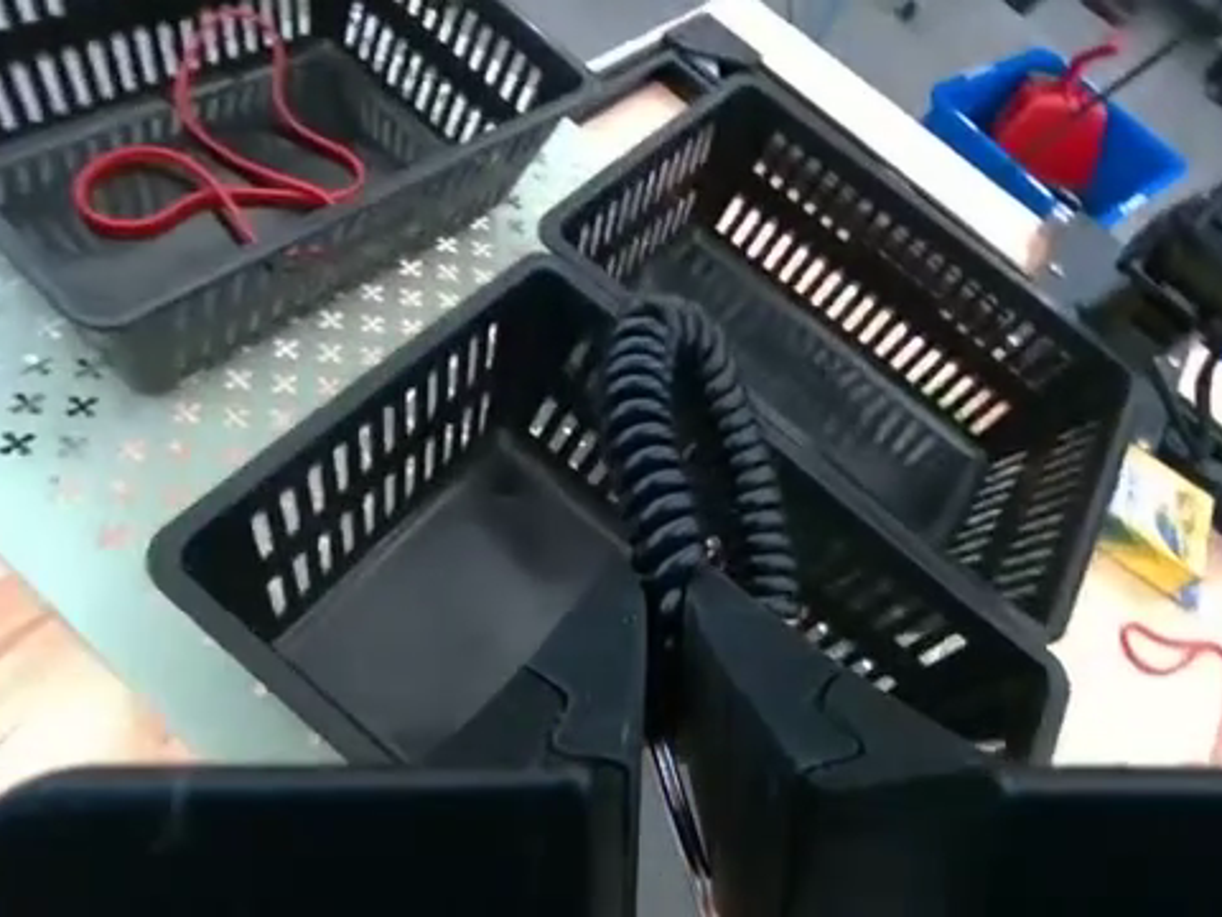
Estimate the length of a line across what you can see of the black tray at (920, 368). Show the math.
Real size ≈ 15.2 cm
Edges: (640, 146), (1103, 509)
Apparent size = √((1103 - 640)² + (509 - 146)²) = 588 px
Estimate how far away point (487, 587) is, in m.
0.201
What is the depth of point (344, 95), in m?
0.271
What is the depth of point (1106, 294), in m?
0.528
